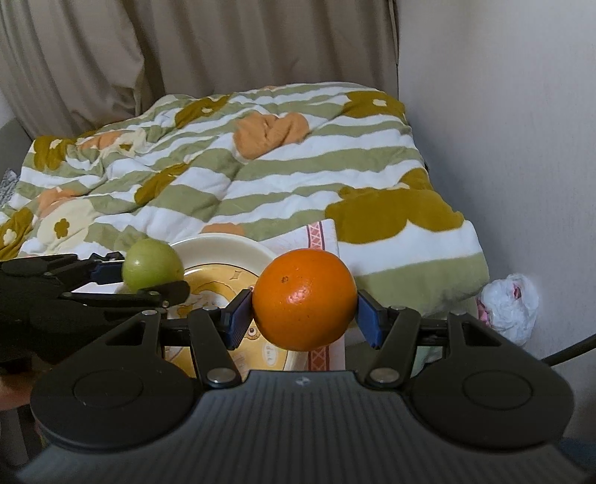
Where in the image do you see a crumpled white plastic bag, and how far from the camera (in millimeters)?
(510, 305), 441 millimeters

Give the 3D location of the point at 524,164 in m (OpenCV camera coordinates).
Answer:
(0.459, -0.134, 0.424)

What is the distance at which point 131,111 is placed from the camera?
1.138 m

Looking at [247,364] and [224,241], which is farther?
[224,241]

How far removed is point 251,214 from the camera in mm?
552

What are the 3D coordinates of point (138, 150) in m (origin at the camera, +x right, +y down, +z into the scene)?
(-0.603, -0.290, 0.876)

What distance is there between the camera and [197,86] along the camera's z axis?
116.7 centimetres

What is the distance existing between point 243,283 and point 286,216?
261 mm

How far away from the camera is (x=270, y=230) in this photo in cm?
48.4

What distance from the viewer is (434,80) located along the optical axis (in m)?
0.731

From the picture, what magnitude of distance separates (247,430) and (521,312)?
0.615 m

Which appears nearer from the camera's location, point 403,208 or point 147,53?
point 403,208

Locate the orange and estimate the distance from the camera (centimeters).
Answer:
[304,300], 11.3 centimeters

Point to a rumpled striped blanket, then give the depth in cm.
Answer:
(224,168), 67.8 cm

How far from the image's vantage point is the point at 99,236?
1.939 feet

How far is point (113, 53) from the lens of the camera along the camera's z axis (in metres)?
0.835

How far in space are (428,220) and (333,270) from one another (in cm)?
31.5

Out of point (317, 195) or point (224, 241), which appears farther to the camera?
point (317, 195)

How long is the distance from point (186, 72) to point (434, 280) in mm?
1320

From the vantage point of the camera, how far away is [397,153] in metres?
0.635
